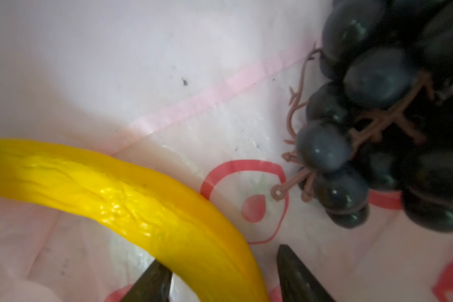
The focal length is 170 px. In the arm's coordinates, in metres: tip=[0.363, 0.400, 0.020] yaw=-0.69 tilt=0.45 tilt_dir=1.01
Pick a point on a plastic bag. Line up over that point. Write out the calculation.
Plastic bag: pixel (154, 78)
Spot straight below the gripper: (224, 255)
Gap right in the picture ≈ -0.038 m
Gap up in the picture ≈ 0.090 m
Picture right, in the arm's axes = (cos(yaw), sin(yaw)) = (cos(-0.69), sin(-0.69)) = (0.771, -0.637)
Picture up, in the arm's axes = (-sin(yaw), cos(yaw)) = (0.637, 0.771)
Move = gap right × picture right + gap up × picture up = -0.038 × (0.771, -0.637) + 0.090 × (0.637, 0.771) = (0.028, 0.094) m
New position = tip + move = (0.363, 0.400) + (0.028, 0.094) = (0.391, 0.494) m
Length of the move = √(0.028² + 0.094²) = 0.098 m
Lined up before the move (within 0.02 m)? 0.098 ≥ 0.02, so no
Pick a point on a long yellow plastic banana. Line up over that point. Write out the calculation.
Long yellow plastic banana: pixel (78, 181)
Spot straight below the gripper: (224, 255)
Gap right in the picture ≈ -0.058 m
Gap up in the picture ≈ 0.042 m
Picture right, in the arm's axes = (cos(yaw), sin(yaw)) = (cos(-0.69), sin(-0.69)) = (0.771, -0.637)
Picture up, in the arm's axes = (-sin(yaw), cos(yaw)) = (0.637, 0.771)
Move = gap right × picture right + gap up × picture up = -0.058 × (0.771, -0.637) + 0.042 × (0.637, 0.771) = (-0.018, 0.069) m
New position = tip + move = (0.363, 0.400) + (-0.018, 0.069) = (0.345, 0.469) m
Length of the move = √((-0.018)² + 0.069²) = 0.071 m
Lined up before the move (within 0.02 m)? 0.071 ≥ 0.02, so no
